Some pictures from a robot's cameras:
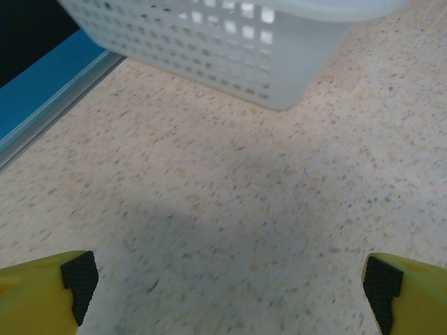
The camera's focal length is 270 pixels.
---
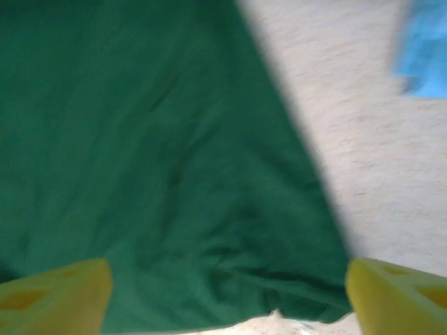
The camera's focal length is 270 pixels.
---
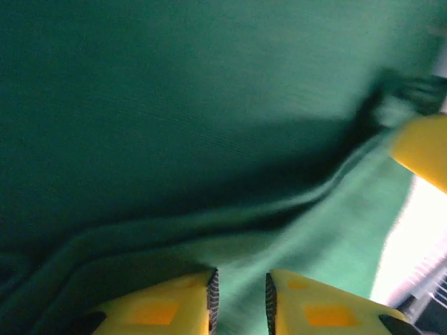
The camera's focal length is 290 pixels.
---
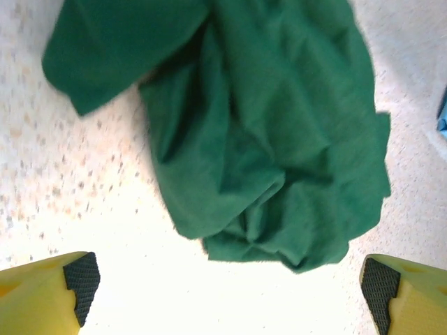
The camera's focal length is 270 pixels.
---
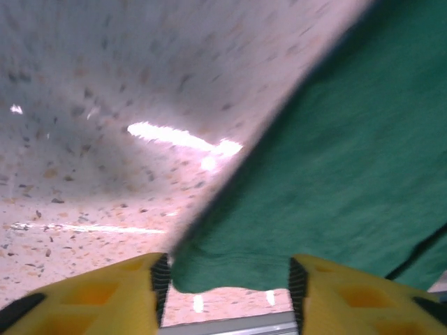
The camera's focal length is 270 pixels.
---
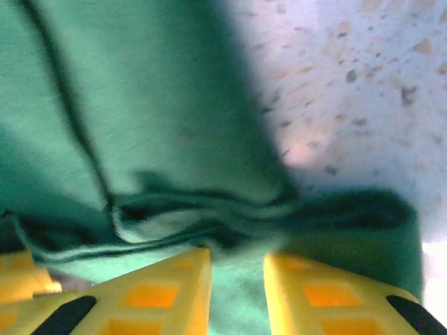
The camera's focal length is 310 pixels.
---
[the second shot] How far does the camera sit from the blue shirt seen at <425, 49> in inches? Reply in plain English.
Measured from the camera, the blue shirt seen at <425, 49> is 9.6 inches away.

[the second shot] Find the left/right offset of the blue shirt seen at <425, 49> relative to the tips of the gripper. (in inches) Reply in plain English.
In the left-right direction, the blue shirt seen at <425, 49> is displaced from the claw by 7.1 inches right.

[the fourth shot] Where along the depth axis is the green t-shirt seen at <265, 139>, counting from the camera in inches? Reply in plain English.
Relative to the camera, the green t-shirt seen at <265, 139> sits at a depth of 8.1 inches.

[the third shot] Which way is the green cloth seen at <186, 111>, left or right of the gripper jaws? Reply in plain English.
With respect to the fingers, the green cloth seen at <186, 111> is located on the left.

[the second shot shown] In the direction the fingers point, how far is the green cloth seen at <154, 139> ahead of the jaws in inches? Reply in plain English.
Only counting the approach direction, the green cloth seen at <154, 139> is forward of the fingertip plane by 7.5 inches.

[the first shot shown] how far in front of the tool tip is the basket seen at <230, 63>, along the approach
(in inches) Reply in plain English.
Projected onto the approach axis, the distance from the fingertips to the basket seen at <230, 63> comes to 4.8 inches.

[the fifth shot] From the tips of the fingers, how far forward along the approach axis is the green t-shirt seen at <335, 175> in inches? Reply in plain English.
Looking down the gripper's axis, the fingertips are behind the green t-shirt seen at <335, 175> by 1.8 inches.

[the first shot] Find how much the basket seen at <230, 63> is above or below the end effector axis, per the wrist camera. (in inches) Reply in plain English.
In the gripper's frame, the basket seen at <230, 63> sits relative to its pointing line, up or down, at 2.1 inches up.

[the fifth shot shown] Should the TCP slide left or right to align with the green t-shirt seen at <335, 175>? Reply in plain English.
To bring the tool in line with the green t-shirt seen at <335, 175>, nudge it right.

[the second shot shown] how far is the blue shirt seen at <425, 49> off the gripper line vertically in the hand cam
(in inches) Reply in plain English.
The TCP, moving up or down in the tool frame to center on the blue shirt seen at <425, 49>, needs to go 2.5 inches up.

